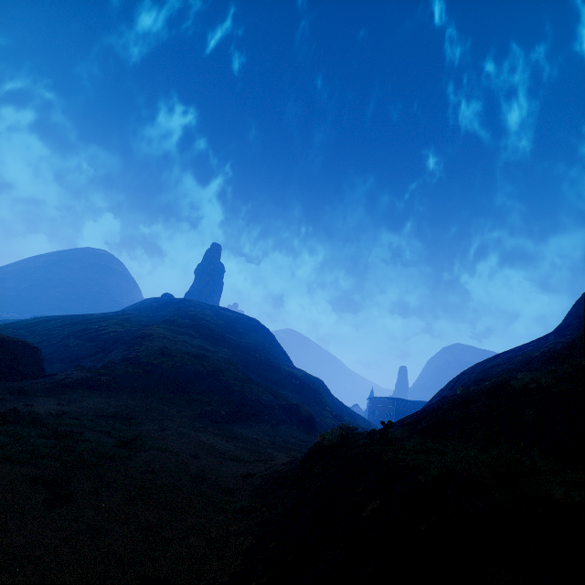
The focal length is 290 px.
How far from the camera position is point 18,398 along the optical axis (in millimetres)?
17203

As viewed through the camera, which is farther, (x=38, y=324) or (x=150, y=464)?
(x=38, y=324)

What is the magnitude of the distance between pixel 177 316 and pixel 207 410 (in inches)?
1715

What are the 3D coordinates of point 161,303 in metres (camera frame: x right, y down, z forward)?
(-35.09, 3.06, 78.25)

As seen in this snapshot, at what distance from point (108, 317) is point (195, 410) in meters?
49.3

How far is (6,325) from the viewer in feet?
193

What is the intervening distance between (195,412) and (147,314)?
52.3 metres

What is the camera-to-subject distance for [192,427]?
20.4 m

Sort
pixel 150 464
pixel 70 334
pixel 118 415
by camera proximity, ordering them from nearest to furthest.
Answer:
pixel 150 464
pixel 118 415
pixel 70 334

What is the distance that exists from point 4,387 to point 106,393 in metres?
6.03

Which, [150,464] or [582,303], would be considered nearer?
[150,464]

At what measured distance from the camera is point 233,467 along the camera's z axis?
1200cm

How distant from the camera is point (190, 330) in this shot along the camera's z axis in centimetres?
5722

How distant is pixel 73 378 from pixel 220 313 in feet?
181

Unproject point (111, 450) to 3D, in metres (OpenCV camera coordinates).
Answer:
(-6.52, 5.70, 10.57)

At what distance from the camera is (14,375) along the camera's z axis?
2181 centimetres

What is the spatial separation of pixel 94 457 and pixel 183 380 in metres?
20.2

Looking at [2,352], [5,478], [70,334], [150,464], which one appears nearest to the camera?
[5,478]

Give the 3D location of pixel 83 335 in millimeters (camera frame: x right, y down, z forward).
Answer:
(-33405, 6798, 46781)

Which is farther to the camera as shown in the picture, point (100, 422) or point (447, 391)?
point (447, 391)

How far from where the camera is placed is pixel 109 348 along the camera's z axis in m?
40.4

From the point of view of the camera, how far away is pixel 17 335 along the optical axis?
5066cm

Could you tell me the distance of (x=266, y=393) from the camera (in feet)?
126
